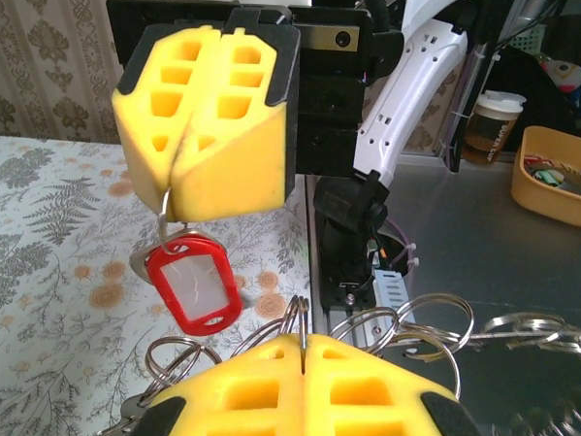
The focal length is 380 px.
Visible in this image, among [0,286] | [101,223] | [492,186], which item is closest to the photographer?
[0,286]

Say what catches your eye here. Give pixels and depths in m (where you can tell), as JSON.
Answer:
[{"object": "red key", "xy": [193, 289], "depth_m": 0.116}, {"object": "yellow bowl", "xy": [559, 175], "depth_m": 0.736}, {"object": "keyring", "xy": [428, 320]}, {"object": "cup", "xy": [493, 121], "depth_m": 0.718}]

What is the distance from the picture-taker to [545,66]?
1.134 m

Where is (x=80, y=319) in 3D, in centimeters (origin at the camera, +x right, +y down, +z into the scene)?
(-24.4, 11.8, 44.0)

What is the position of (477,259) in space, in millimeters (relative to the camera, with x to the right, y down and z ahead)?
(285, 63, 570)

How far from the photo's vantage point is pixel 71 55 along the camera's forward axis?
0.677m

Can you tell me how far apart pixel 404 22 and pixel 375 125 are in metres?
0.132

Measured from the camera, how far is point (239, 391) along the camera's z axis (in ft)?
0.238

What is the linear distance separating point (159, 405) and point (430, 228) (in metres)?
0.609

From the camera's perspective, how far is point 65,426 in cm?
35.7

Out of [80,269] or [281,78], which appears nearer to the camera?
[281,78]

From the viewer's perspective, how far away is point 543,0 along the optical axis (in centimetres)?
58.8

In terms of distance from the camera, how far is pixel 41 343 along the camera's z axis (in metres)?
0.415

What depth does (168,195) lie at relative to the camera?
93 millimetres

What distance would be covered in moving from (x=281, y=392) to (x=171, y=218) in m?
0.053

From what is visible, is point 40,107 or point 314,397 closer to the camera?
point 314,397

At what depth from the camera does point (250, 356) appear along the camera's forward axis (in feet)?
0.257
